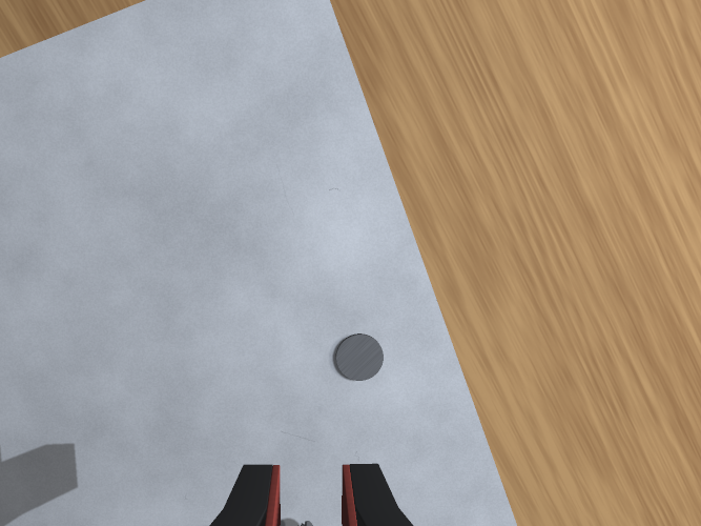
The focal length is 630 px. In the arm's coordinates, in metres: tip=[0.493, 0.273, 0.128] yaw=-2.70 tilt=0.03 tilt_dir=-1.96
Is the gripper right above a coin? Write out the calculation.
Coin: pixel (359, 357)
Where the gripper would land: (305, 356)
Error right in the picture ≈ 0.023 m
Error up in the picture ≈ -0.001 m
Picture right, in the arm's axes = (cos(yaw), sin(yaw)) = (cos(-2.70), sin(-2.70)) = (-0.904, -0.427)
Picture up, in the arm's axes = (-sin(yaw), cos(yaw)) = (0.427, -0.904)
Move = error right × picture right + error up × picture up = 0.023 × (-0.904, -0.427) + (-0.001) × (0.427, -0.904) = (-0.021, -0.009) m
New position = tip + move = (0.493, 0.273) + (-0.021, -0.009) = (0.472, 0.264) m
Length of the move = √((-0.021)² + (-0.009)²) = 0.023 m
Lined up (within 0.02 m)? 0.023 ≥ 0.02, so no
